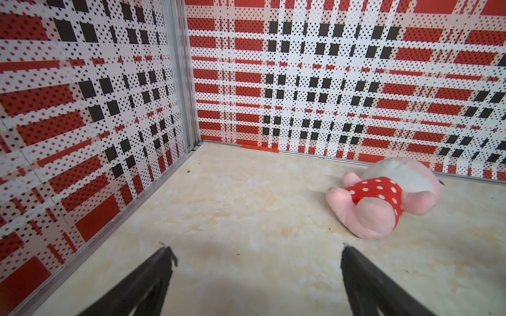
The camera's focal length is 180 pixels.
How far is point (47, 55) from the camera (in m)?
0.22
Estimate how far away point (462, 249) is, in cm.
26.4
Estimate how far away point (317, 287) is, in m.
0.21
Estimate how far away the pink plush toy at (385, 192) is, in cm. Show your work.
Actual span ≈ 16.2 cm
Opposite edges: (339, 220), (427, 168)
Span in pixels = √((427 - 339)² + (220 - 168)²) = 102 px
Distance from the camera = focal length · actual span / span in pixels = 180 · 16.2 / 102 = 28.6 cm
